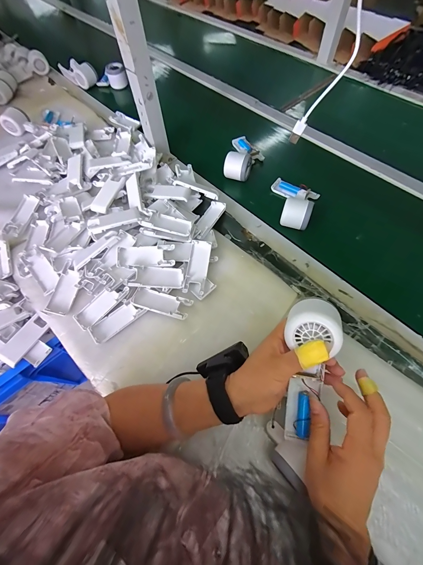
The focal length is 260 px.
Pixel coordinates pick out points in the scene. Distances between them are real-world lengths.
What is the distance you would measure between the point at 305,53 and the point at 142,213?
90.0 centimetres

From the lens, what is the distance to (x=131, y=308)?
461 millimetres

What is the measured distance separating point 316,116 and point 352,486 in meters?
0.906

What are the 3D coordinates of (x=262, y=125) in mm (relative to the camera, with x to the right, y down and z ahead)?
(160, -487, 798)

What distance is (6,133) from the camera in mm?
737

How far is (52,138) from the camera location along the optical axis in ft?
2.163

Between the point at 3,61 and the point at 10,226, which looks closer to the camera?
the point at 10,226

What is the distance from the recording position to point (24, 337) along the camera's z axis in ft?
1.619

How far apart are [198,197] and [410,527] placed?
62.2 cm

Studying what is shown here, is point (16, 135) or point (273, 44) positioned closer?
point (16, 135)

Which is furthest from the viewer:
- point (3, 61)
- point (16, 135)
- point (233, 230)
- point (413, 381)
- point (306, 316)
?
point (3, 61)

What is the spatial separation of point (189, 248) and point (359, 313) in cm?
32.9

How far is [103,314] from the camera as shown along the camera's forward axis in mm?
458

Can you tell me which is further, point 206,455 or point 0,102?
point 0,102

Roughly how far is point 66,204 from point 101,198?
3.17 inches

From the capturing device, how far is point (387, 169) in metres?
0.630

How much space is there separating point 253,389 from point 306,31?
1.237m

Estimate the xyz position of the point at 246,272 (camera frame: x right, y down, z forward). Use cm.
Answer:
(6.6, -1.9, 48.8)

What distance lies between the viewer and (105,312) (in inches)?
18.06

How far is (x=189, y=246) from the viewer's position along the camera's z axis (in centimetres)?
49.8

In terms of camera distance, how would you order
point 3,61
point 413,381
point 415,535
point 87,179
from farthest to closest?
1. point 3,61
2. point 87,179
3. point 413,381
4. point 415,535

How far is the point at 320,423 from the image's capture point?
280mm

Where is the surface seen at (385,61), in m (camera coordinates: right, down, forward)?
(0.550, -0.697, 0.808)
